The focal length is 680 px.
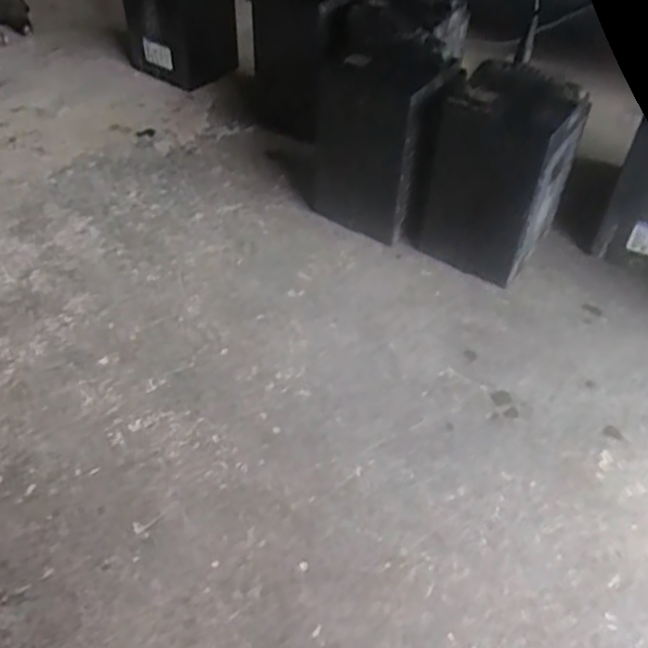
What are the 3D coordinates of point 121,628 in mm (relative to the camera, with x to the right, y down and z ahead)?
(-200, 301, 678)

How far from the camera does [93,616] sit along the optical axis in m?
0.683

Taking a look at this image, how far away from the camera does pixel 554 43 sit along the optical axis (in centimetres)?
143.7

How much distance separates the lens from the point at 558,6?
113.9 cm

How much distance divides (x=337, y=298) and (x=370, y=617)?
46.1 centimetres

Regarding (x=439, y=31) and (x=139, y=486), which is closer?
(x=139, y=486)

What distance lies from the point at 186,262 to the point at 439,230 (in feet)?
1.288

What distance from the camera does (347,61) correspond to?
102.6 centimetres

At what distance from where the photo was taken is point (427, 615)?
0.692 meters

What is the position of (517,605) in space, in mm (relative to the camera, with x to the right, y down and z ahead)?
(199, 289, 703)

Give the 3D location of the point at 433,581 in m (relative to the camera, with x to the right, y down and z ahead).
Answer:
(0.115, 0.270, 0.717)

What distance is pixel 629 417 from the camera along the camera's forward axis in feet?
2.876

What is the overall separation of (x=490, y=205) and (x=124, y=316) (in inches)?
21.37

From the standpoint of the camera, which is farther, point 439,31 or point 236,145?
point 236,145

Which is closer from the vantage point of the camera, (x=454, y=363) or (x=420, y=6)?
(x=454, y=363)

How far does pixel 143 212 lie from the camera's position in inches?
44.65

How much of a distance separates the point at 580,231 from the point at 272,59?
26.06 inches

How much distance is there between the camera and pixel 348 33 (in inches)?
44.19

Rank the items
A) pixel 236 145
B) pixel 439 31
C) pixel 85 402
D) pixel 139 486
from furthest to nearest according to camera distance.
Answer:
pixel 236 145, pixel 439 31, pixel 85 402, pixel 139 486

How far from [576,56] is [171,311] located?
1054 mm

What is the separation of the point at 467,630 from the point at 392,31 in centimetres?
80.7

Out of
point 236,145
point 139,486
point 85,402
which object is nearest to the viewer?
point 139,486

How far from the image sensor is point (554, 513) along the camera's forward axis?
2.545 feet
